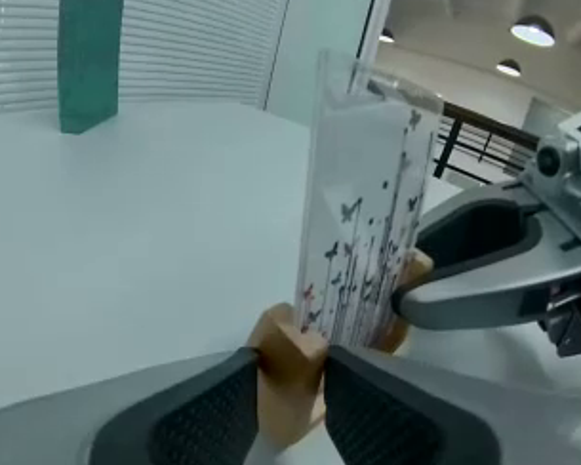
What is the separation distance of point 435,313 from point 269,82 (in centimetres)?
118.1

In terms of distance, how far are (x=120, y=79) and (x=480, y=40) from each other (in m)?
5.166

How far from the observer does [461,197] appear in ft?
0.615

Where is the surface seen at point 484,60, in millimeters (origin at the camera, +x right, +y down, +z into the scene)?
(3151, -2742, 3621)

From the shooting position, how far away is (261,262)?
0.255m

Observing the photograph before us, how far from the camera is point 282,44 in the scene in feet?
3.422

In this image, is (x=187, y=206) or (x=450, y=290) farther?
(x=187, y=206)

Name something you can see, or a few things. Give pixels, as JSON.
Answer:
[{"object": "tall clear card", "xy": [359, 227]}]

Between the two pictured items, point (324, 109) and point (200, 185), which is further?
point (200, 185)

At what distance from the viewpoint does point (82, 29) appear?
0.331 m

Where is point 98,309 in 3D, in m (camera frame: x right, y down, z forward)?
(-0.128, 0.053, 0.171)

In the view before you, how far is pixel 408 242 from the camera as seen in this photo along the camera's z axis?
135mm

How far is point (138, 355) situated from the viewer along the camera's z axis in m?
0.154

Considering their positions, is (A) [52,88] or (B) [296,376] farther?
(A) [52,88]

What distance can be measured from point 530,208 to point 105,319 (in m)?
0.279

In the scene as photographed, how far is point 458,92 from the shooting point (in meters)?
4.195

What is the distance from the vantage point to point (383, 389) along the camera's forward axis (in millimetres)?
77

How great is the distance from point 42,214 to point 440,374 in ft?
1.069
